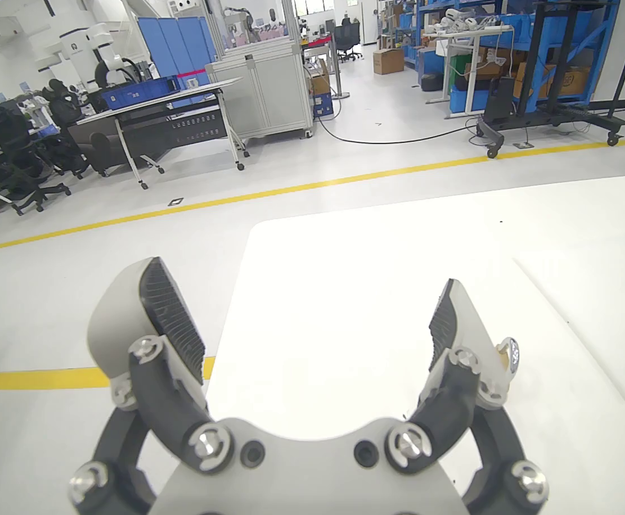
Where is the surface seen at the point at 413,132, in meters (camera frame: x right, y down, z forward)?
(1.018, -1.258, 2.704)

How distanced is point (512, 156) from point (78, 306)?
10.200 ft

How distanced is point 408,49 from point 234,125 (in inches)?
172.12

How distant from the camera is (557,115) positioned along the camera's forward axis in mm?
2039

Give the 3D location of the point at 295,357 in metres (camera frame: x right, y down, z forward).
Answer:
(-0.020, 0.115, 0.304)

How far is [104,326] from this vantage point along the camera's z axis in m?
0.08

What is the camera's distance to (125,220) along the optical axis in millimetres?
2241

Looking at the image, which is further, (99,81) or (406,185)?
(99,81)

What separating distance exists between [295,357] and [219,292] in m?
1.22

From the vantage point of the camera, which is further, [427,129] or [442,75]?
[442,75]

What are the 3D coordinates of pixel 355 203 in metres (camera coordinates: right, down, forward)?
(0.297, -0.377, 1.882)

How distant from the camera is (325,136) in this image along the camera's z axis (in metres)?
3.02

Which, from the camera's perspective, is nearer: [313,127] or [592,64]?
[592,64]

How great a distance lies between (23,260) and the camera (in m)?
2.07

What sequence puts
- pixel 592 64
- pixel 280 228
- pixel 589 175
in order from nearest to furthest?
1. pixel 280 228
2. pixel 589 175
3. pixel 592 64

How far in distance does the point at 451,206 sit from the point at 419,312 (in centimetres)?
23.3

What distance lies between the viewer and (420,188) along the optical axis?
74.16 inches

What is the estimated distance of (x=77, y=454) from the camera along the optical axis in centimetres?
90.2

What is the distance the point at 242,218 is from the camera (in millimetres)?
1940

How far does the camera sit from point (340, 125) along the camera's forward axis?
323.6cm

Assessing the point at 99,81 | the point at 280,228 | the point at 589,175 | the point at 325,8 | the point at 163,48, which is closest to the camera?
the point at 280,228

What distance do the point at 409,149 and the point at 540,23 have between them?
47.28 inches

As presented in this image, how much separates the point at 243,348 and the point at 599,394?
365mm
